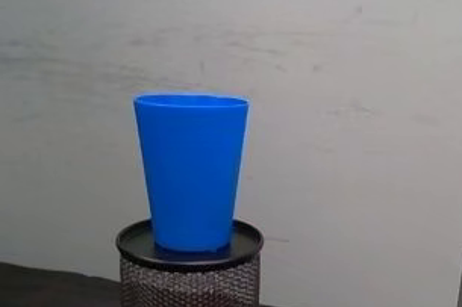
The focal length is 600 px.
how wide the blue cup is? 5.0 cm
